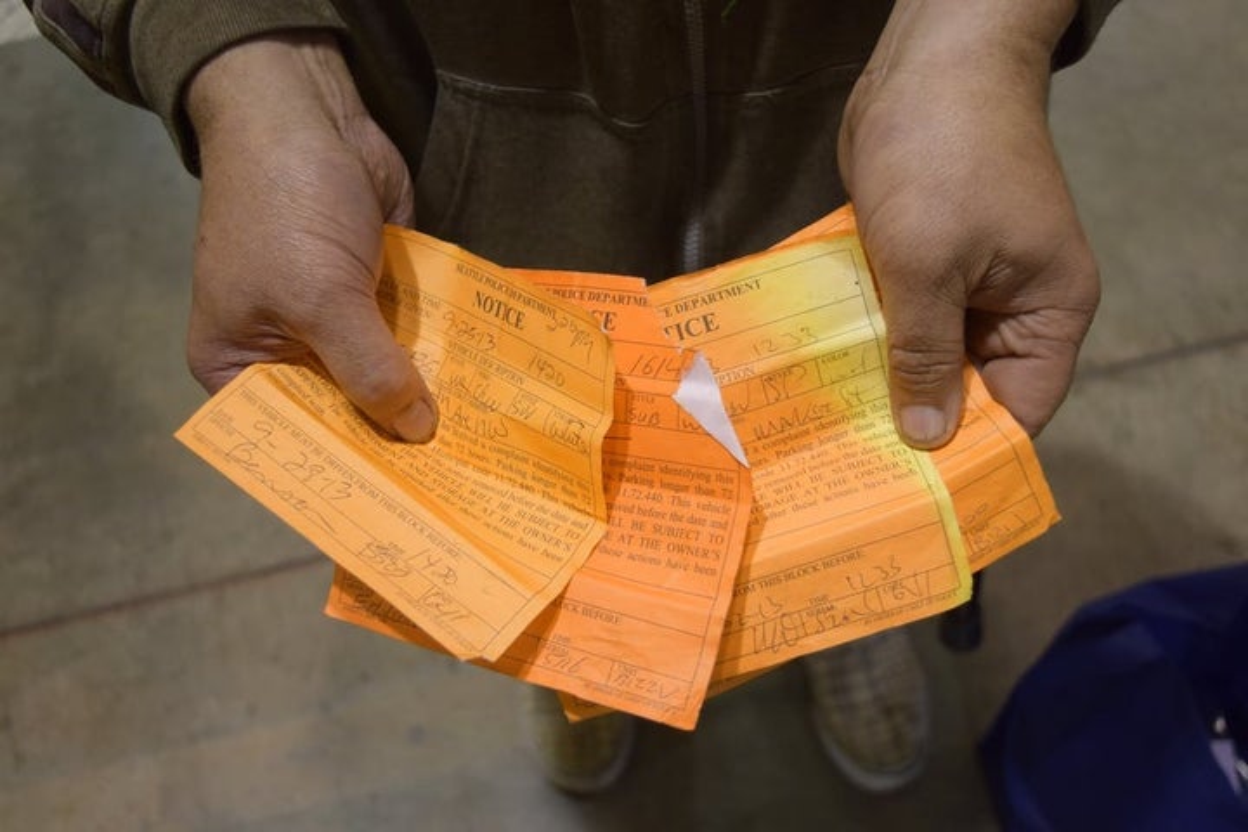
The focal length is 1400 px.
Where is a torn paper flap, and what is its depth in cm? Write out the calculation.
Location: (708, 404)
Opposite edges: (689, 364), (746, 467)
Span in the image = sqrt((746 - 689)**2 + (467 - 364)**2) = 118 px
True span ~ 4.2 cm
Depth = focal length * true span / span in the image = 1400 * 4.2 / 118 = 49.8 cm
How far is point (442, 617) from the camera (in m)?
0.465
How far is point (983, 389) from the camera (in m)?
0.506
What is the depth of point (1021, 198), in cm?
47.5
